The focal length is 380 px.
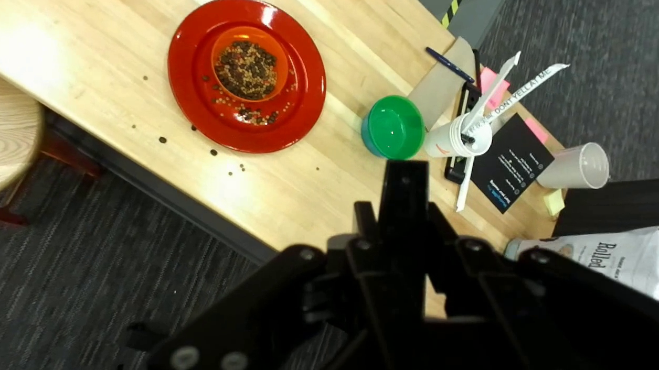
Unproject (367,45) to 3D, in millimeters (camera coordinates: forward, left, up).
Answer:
(752, -73, 272)

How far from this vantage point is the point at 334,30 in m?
0.728

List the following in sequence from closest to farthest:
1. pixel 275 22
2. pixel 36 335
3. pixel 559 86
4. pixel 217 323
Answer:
1. pixel 217 323
2. pixel 275 22
3. pixel 36 335
4. pixel 559 86

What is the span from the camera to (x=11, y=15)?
51.8 centimetres

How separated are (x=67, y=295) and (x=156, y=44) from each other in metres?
1.182

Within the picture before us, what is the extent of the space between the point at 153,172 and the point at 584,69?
112.64 inches

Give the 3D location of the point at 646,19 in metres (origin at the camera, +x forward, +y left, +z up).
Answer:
(2.937, -2.406, 1.259)

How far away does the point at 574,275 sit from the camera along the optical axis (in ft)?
0.360

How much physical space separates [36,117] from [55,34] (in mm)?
342

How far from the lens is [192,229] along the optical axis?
61.11 inches

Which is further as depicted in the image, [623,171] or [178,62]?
[623,171]

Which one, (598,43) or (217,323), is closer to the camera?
(217,323)

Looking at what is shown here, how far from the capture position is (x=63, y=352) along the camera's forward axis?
1.339 metres

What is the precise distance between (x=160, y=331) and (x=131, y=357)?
125 millimetres

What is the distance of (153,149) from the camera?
575 mm

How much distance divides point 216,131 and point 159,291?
111.6cm

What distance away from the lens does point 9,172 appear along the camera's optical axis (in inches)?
29.93

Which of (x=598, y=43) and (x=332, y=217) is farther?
(x=598, y=43)

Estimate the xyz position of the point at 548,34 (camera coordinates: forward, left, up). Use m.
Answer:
(2.444, -1.384, 0.957)

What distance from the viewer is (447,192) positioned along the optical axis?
79.3 centimetres

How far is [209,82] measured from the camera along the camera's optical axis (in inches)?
24.25

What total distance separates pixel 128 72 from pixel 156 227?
1.055 m

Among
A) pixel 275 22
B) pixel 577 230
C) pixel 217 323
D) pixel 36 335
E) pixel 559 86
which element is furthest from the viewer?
pixel 559 86
